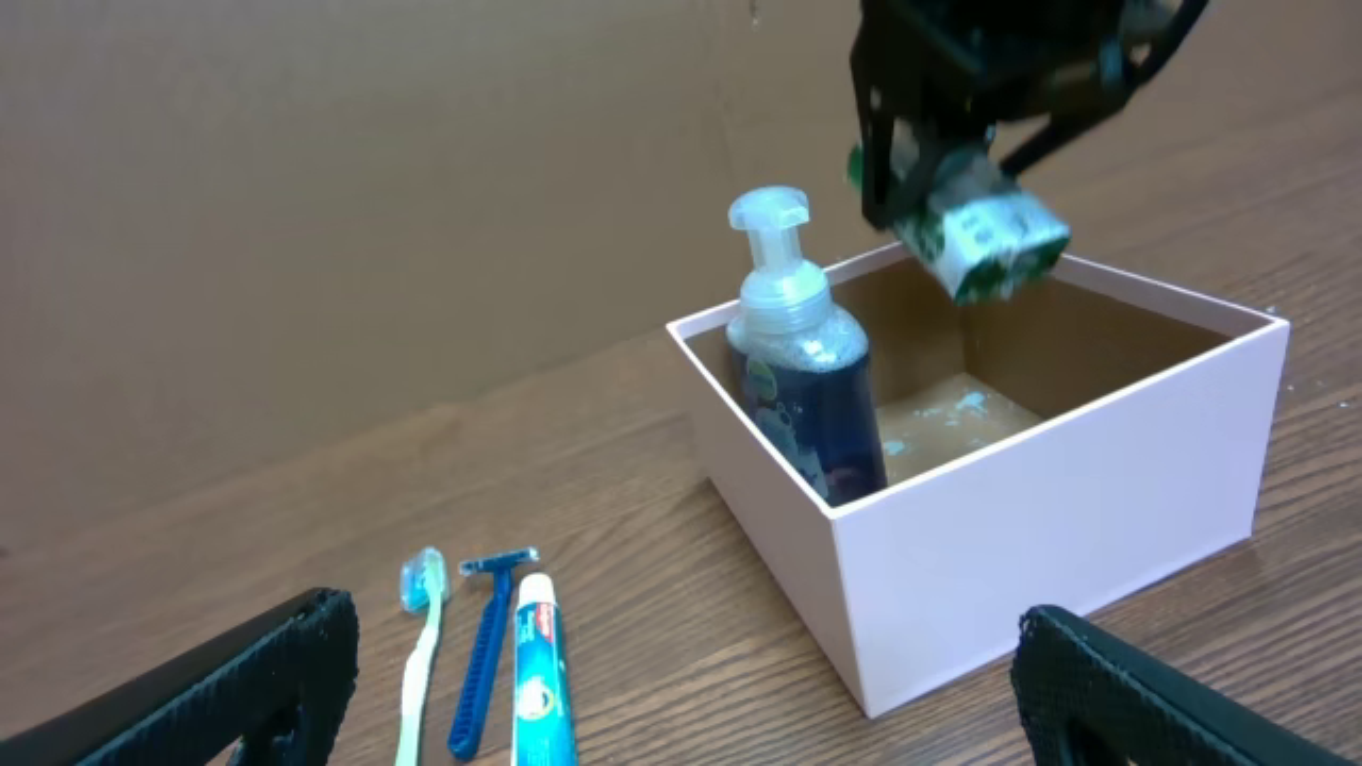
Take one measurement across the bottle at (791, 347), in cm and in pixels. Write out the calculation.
Physical span ≈ 5.8 cm
Edges: (736, 362), (862, 330)
Apparent span = √((862 - 736)² + (362 - 330)²) = 130 px
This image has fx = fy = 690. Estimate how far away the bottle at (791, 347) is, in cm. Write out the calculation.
Distance = focal length · physical span / apparent span = 690 · 5.8 / 130 = 30.8 cm
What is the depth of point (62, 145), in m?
0.465
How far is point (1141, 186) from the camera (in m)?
0.640
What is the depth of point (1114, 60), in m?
0.235
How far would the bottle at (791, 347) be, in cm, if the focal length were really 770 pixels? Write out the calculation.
Distance = focal length · physical span / apparent span = 770 · 5.8 / 130 = 34.4 cm
